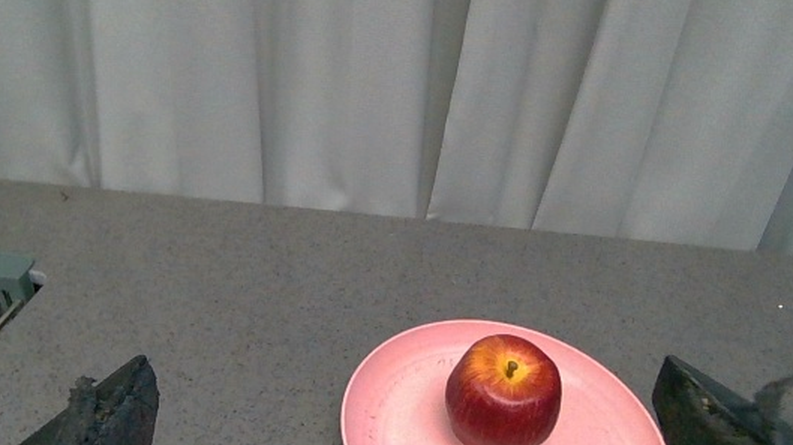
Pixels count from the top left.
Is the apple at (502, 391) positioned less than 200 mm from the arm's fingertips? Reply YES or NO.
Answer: NO
